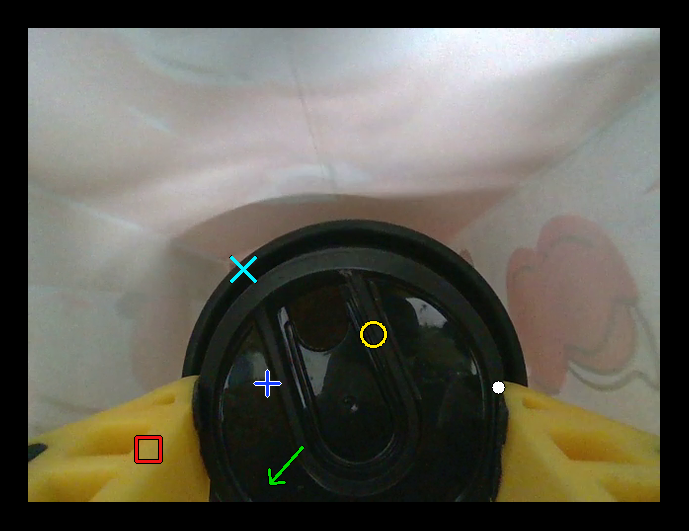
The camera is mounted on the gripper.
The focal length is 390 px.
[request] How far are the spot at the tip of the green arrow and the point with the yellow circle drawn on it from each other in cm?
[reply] approx. 3.8 centimetres
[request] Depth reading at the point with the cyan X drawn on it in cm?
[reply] approx. 9.1 centimetres
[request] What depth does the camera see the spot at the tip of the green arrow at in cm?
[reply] approx. 8.0 centimetres
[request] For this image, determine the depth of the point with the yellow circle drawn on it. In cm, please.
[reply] approx. 8.4 centimetres
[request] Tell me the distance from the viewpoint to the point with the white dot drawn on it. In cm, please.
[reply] approx. 8.2 centimetres
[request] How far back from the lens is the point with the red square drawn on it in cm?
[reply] approx. 6.4 centimetres
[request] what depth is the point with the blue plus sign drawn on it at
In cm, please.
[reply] approx. 8.4 centimetres
